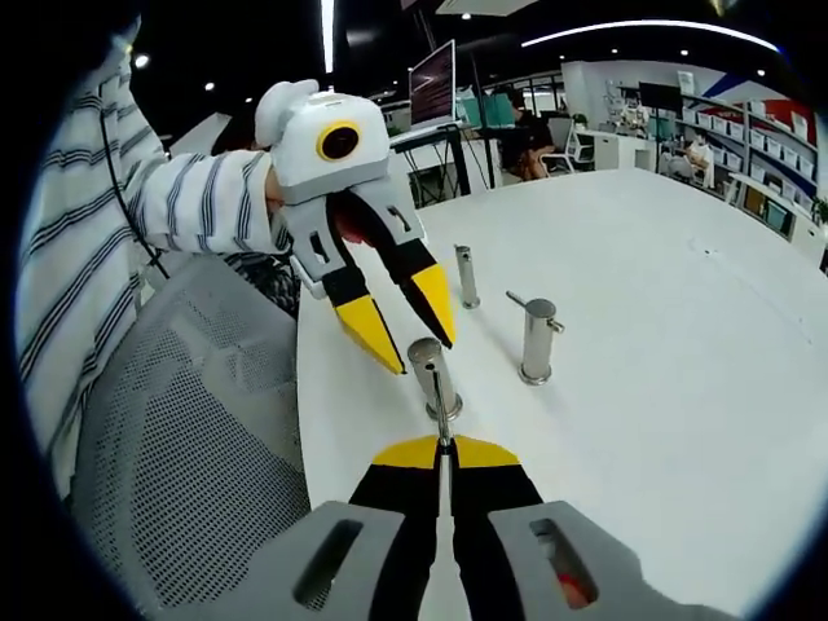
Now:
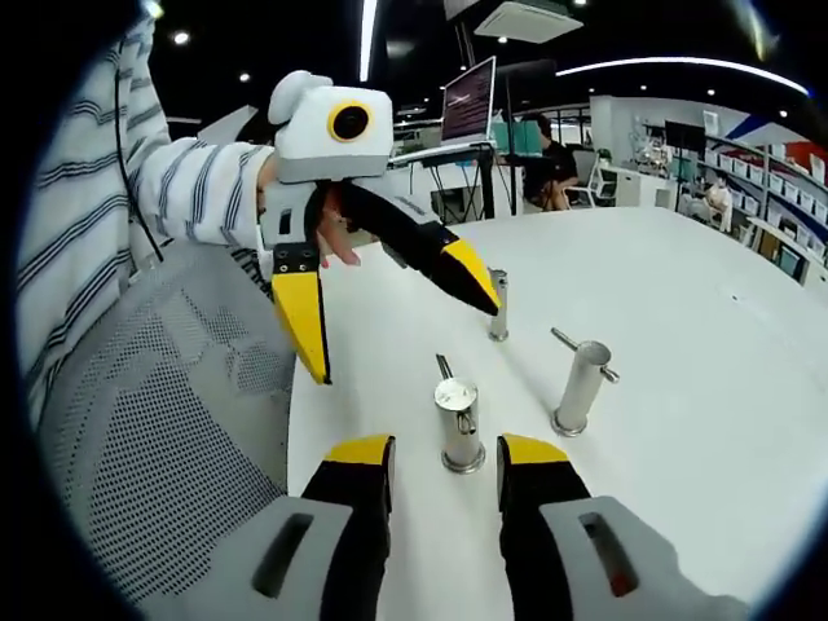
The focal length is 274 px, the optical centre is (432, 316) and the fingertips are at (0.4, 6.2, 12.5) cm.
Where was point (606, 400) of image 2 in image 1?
[564, 349]
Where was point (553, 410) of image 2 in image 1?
[519, 363]
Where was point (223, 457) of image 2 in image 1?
[241, 446]
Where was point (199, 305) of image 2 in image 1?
[205, 313]
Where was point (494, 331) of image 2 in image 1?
[467, 300]
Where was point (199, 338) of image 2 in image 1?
[208, 342]
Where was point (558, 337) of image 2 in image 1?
[512, 298]
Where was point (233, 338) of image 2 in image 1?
[237, 337]
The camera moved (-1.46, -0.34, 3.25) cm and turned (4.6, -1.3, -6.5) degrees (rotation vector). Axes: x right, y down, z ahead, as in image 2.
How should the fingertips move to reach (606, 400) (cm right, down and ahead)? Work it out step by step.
Same point in image 1: (564, 349)
Lens distortion: too large to triangulate
Depth ≈ 16.8 cm
Right of the camera ≈ 13.0 cm
Down from the camera ≈ 6.3 cm
Offset = (right, down, depth) − fingertips = (13.0, 6.3, 16.8) − (0.4, 6.2, 12.5) = (12.6, 0.1, 4.3) cm
Is that point where the fingertips would close? no
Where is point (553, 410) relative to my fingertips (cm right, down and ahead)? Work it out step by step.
Same point in image 1: (519, 363)
Lens distortion: too large to triangulate
Depth ≈ 17.2 cm
Right of the camera ≈ 8.5 cm
Down from the camera ≈ 6.7 cm
Offset = (right, down, depth) − fingertips = (8.5, 6.7, 17.2) − (0.4, 6.2, 12.5) = (8.1, 0.5, 4.7) cm
Is that point where the fingertips would close? no
